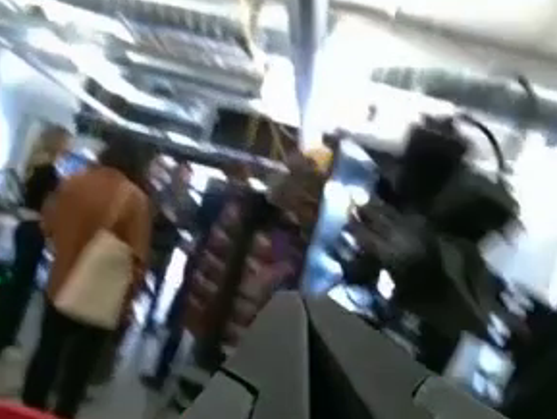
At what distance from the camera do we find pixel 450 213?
0.51 metres

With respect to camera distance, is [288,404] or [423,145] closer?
[288,404]

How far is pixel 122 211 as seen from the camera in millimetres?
2892

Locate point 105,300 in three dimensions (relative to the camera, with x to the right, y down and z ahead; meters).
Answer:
(-0.798, 0.416, 2.829)

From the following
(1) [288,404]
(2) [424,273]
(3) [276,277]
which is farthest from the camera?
(3) [276,277]

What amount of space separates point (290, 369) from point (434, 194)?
479 mm

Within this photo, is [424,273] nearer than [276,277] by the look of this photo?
Yes

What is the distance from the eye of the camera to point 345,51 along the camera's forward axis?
16.302 ft

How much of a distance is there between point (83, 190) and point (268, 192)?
72.19 inches

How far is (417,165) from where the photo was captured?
21.40 inches

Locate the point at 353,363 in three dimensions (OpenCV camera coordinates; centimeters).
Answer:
(0.9, 1.9, 7.9)

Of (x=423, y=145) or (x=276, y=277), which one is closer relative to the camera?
(x=423, y=145)

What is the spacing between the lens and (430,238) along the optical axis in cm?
50.4

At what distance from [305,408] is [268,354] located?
0.040ft

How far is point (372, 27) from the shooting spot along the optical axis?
5.01 m

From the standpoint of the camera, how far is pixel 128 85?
5.64 meters

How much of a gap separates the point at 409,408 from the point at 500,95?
17.075ft

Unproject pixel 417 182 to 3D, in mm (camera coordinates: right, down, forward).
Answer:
(118, -23, 542)

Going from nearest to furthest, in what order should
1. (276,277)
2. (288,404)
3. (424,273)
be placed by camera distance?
(288,404)
(424,273)
(276,277)

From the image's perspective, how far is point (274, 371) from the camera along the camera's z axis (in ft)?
0.24

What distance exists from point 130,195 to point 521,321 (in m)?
2.58

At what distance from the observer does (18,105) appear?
5.54m

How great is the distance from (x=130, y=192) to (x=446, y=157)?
2.55 m
